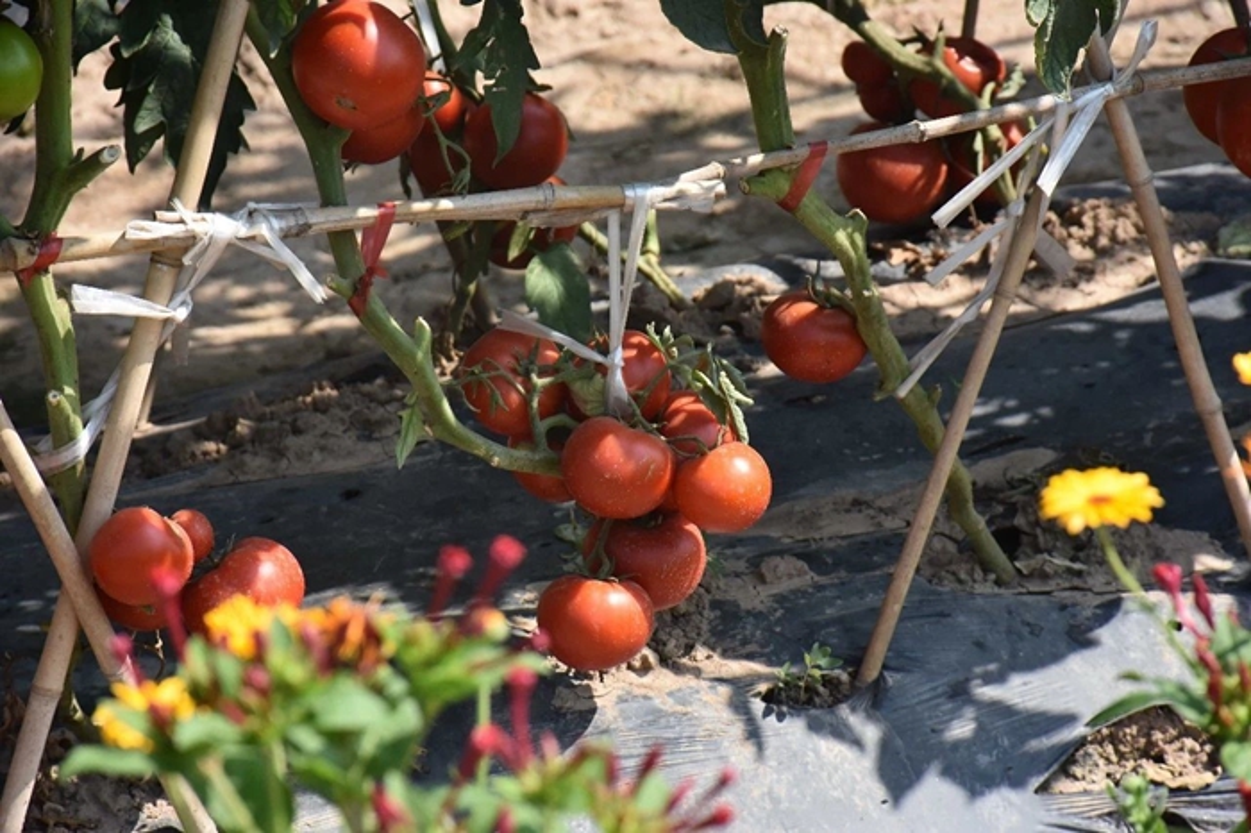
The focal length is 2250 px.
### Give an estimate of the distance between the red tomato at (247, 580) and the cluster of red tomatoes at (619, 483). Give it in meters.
approx. 0.23 m

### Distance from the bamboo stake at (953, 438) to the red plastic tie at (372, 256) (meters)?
approx. 0.39 m

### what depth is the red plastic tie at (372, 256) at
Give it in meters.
approx. 1.35 m

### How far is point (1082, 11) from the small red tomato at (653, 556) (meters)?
approx. 0.42 m

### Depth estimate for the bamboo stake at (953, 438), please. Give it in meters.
approx. 1.44 m

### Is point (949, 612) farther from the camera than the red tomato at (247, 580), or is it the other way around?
point (949, 612)

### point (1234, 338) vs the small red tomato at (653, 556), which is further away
point (1234, 338)

